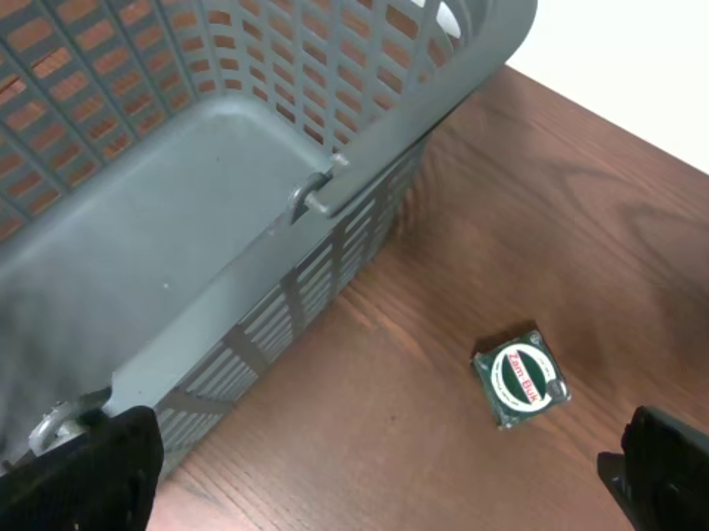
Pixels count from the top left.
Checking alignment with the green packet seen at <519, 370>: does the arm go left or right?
Right
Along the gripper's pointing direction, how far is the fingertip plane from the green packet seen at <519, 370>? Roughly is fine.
10 in
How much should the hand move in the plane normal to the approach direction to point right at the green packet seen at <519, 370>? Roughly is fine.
Right: 4 in, then down: 7 in
